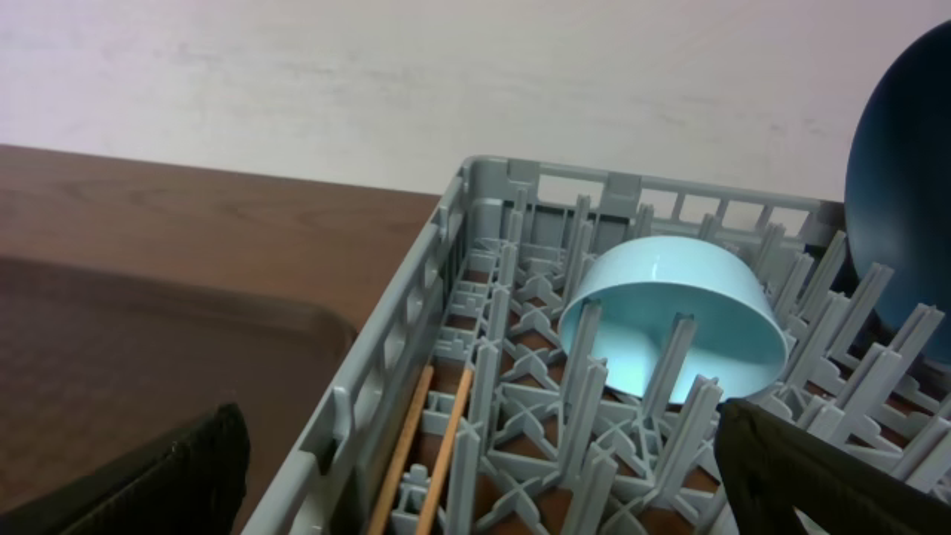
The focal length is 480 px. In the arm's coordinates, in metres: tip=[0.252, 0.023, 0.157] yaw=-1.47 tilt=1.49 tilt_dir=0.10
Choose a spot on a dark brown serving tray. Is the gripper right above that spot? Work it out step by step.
Dark brown serving tray: pixel (130, 351)
Going straight down, the gripper lands: below the image
Offset right in the image ~ -0.234 m
Offset up in the image ~ 0.199 m
Image right, in the arm's axes = (cos(yaw), sin(yaw)) = (cos(-1.47), sin(-1.47)) = (0.101, -0.995)
Image up, in the arm's axes = (-sin(yaw), cos(yaw)) = (0.995, 0.101)
Move = offset right * image right + offset up * image up = -0.234 * (0.101, -0.995) + 0.199 * (0.995, 0.101) = (0.174, 0.253) m
New position = tip + move = (0.252, 0.023) + (0.174, 0.253) = (0.426, 0.276) m
Length of the move = sqrt(0.174**2 + 0.253**2) = 0.307 m
Lined up (within 0.02 m)? 0.307 >= 0.02, so no
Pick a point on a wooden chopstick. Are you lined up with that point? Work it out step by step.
Wooden chopstick: pixel (404, 443)
Going straight down, the gripper lands: below the image
Offset right in the image ~ -0.030 m
Offset up in the image ~ 0.121 m
Image right, in the arm's axes = (cos(yaw), sin(yaw)) = (cos(-1.47), sin(-1.47)) = (0.101, -0.995)
Image up, in the arm's axes = (-sin(yaw), cos(yaw)) = (0.995, 0.101)
Move = offset right * image right + offset up * image up = -0.030 * (0.101, -0.995) + 0.121 * (0.995, 0.101) = (0.117, 0.042) m
New position = tip + move = (0.252, 0.023) + (0.117, 0.042) = (0.369, 0.065) m
Length of the move = sqrt(0.117**2 + 0.042**2) = 0.124 m
Lined up (within 0.02 m)? 0.124 >= 0.02, so no
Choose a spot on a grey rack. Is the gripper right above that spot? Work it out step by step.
Grey rack: pixel (513, 223)
Going straight down, the gripper lands: below the image
Offset right in the image ~ 0.043 m
Offset up in the image ~ 0.347 m
Image right, in the arm's axes = (cos(yaw), sin(yaw)) = (cos(-1.47), sin(-1.47)) = (0.101, -0.995)
Image up, in the arm's axes = (-sin(yaw), cos(yaw)) = (0.995, 0.101)
Move = offset right * image right + offset up * image up = 0.043 * (0.101, -0.995) + 0.347 * (0.995, 0.101) = (0.350, -0.008) m
New position = tip + move = (0.252, 0.023) + (0.350, -0.008) = (0.602, 0.015) m
Length of the move = sqrt(0.350**2 + (-0.008)**2) = 0.350 m
Lined up (within 0.02 m)? 0.350 >= 0.02, so no
